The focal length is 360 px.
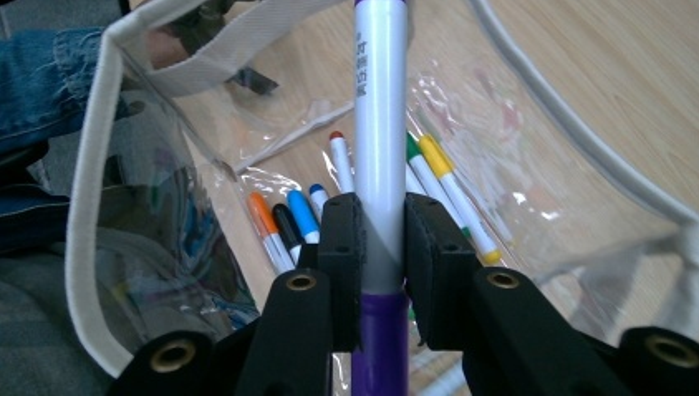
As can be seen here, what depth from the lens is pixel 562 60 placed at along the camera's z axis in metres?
0.39

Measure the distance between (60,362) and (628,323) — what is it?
17.99 inches

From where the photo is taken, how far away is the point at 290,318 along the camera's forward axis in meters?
0.06

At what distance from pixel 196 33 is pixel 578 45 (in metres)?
0.40

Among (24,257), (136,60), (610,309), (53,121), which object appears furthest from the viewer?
(53,121)

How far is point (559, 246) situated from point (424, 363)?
6.31 inches

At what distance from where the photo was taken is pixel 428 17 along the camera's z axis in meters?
0.41

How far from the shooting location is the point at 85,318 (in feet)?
0.44

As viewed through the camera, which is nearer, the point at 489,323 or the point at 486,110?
the point at 489,323

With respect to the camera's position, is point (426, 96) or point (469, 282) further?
point (426, 96)

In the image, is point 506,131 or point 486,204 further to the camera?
point 506,131

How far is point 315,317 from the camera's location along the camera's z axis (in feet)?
0.20

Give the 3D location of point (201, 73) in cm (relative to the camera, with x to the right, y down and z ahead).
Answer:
(-8.5, -7.1, 20.5)

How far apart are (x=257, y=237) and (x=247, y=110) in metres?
0.14

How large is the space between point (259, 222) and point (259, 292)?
0.06m

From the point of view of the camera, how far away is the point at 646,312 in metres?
0.30

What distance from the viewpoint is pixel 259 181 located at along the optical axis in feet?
1.17

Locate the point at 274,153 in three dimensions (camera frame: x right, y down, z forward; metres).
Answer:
(-0.076, -0.045, 0.365)

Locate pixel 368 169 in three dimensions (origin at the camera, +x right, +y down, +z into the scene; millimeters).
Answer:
(6, -8, 108)

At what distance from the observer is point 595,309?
0.31 metres

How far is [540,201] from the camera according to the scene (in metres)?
0.34

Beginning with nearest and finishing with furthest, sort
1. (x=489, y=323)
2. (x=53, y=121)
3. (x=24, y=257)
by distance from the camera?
(x=489, y=323), (x=24, y=257), (x=53, y=121)

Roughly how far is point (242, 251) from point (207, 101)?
0.17 m
